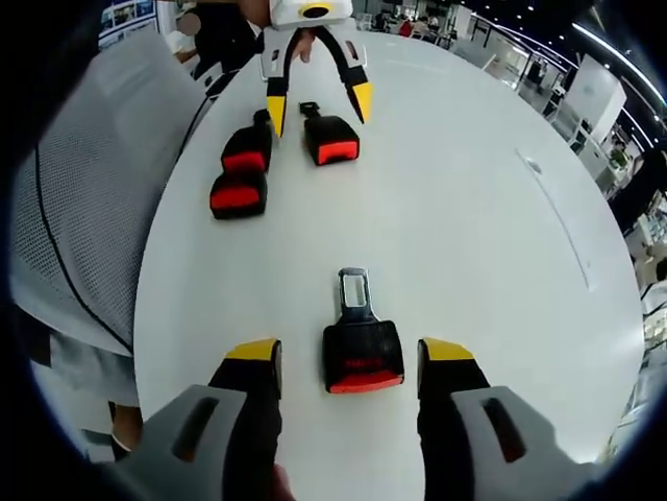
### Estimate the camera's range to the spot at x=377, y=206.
Approximately 8 in.

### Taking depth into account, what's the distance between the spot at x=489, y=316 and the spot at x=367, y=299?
Approximately 5 in.

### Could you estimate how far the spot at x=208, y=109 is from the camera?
Approximately 12 in.

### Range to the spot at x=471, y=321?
Approximately 6 in.

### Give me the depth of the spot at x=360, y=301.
Approximately 6 in.

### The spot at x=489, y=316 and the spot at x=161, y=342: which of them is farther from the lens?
The spot at x=489, y=316.

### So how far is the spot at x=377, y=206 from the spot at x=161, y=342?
Approximately 9 in.

